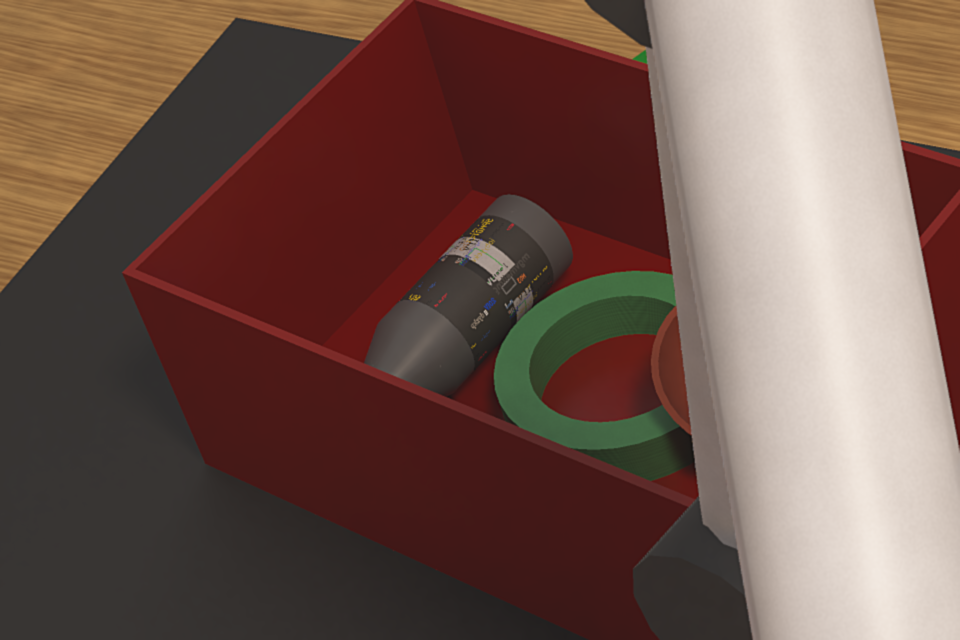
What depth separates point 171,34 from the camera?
258.2cm

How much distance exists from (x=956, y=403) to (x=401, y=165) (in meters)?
0.297

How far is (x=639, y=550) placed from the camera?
1.039m

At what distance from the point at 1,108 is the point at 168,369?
1.414 metres

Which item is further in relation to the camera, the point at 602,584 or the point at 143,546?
the point at 143,546

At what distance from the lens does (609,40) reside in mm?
2426

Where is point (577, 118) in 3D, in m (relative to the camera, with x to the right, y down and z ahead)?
(0.044, -0.090, 1.233)

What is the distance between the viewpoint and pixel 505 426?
1044mm

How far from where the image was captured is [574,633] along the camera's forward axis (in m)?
1.121

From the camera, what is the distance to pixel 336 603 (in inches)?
45.77

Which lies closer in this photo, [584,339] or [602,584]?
[602,584]

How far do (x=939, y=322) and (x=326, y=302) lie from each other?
0.307m

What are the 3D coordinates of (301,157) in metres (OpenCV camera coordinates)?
(-0.079, -0.072, 1.222)

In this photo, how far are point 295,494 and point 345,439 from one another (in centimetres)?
7.8

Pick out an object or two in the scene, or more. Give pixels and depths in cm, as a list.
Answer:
- bottle (472, 296): 121.4 cm

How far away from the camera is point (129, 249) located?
136.1 cm

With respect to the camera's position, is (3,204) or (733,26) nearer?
(733,26)

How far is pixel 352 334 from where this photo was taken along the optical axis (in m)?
1.275
